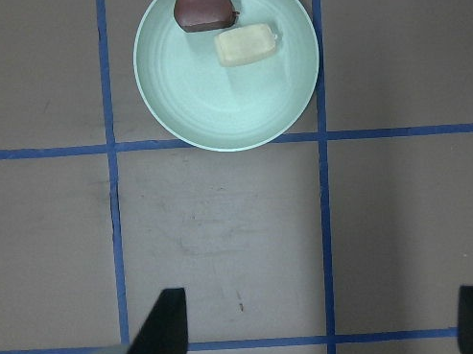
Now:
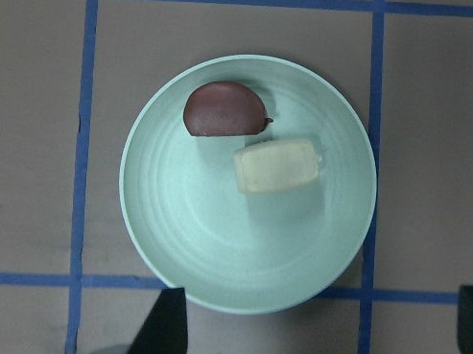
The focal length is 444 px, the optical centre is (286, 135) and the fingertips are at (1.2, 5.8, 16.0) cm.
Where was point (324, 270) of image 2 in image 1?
[288, 117]
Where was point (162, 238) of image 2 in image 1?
[170, 109]
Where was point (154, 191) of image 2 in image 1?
[160, 76]
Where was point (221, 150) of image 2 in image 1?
[205, 42]
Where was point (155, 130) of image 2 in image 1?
[155, 31]
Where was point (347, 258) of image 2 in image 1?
[303, 105]
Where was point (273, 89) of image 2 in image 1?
out of view
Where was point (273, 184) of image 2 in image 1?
[243, 55]
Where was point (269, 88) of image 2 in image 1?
out of view
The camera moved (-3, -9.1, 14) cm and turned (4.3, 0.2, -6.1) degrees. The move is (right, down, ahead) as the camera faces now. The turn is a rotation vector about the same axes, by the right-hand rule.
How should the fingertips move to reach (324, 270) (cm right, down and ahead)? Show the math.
Same point in image 1: (288, 117)
Lens distortion: small
With the camera's turn undone = (288, 117) rotated by (-4.3, -0.2, 6.1) degrees = (287, 151)
Parallax in y = 151 - 270 = -119 px
Pixels from centre = 151 - 135 = 16 px
Depth = (focal length * move down - pixels from centre * move ahead) / parallax = (444 * (-9.1) - 16 * 14) / (-119) = (-4040.4 - 224) / (-119) = -4264.4 / (-119) = 35.8 cm
Right of the camera = (x - centre x) * depth / focal length = (324 - 286) * 35.8 / 444 = 3.1 cm
Down from the camera = (y - centre y) * depth / focal length = (270 - 135) * 35.8 / 444 = 10.9 cm
From the fingertips = (right, down, depth) - fingertips = (3.1, 10.9, 35.8) - (1.2, 5.8, 16.0) = (1.9, 5.1, 19.8) cm
Between the fingers? no
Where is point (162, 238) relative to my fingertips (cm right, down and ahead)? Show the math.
Same point in image 1: (170, 109)
Lens distortion: small
With the camera's turn undone = (170, 109) rotated by (-4.3, -0.2, 6.1) degrees = (170, 130)
Parallax in y = 130 - 238 = -108 px
Pixels from centre = 130 - 135 = -5 px
Depth = (focal length * move down - pixels from centre * move ahead) / parallax = (444 * (-9.1) - (-5) * 14) / (-108) = (-4040.4 - (-70)) / (-108) = -3970.4 / (-108) = 36.8 cm
Right of the camera = (x - centre x) * depth / focal length = (162 - 286) * 36.8 / 444 = -10.3 cm
Down from the camera = (y - centre y) * depth / focal length = (238 - 135) * 36.8 / 444 = 8.5 cm
From the fingertips = (right, down, depth) - fingertips = (-10.3, 8.5, 36.8) - (1.2, 5.8, 16.0) = (-11.5, 2.7, 20.8) cm
Between the fingers? no
